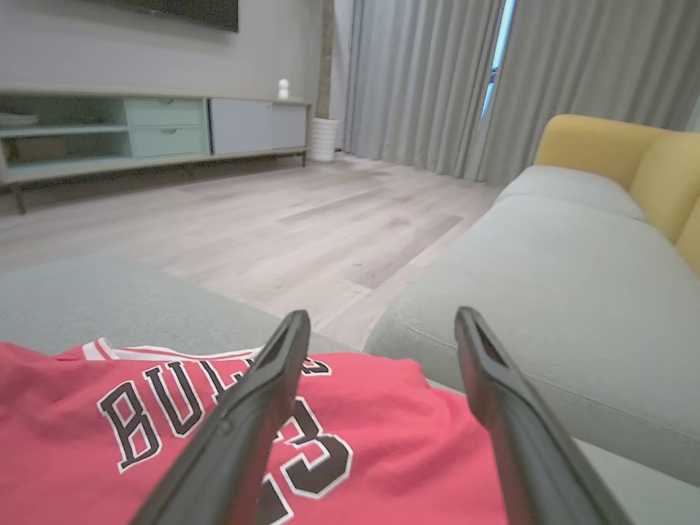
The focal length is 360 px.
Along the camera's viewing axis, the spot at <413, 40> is 3274 mm out.
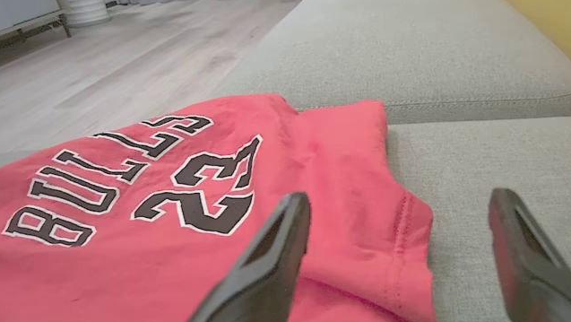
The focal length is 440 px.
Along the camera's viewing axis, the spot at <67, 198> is 334 mm out.
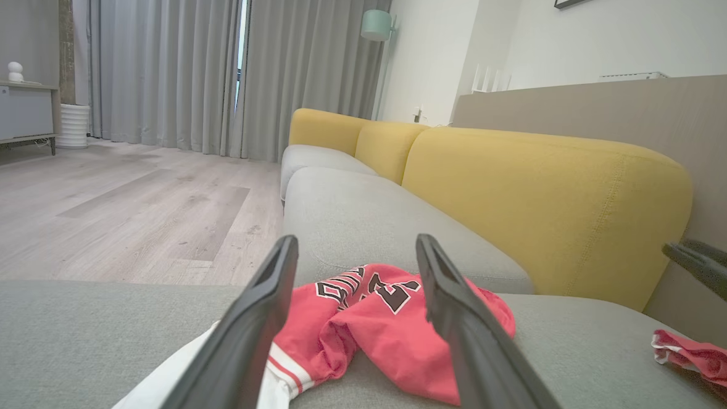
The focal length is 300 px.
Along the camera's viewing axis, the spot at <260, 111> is 3306 mm out.
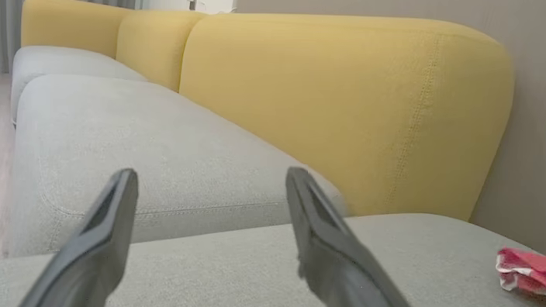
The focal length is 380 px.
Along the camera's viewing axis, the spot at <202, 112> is 1087 mm out.
